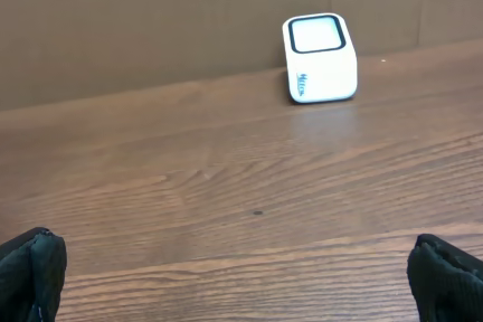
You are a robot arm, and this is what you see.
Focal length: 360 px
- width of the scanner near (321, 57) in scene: 91 mm
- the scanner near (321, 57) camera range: 478 mm
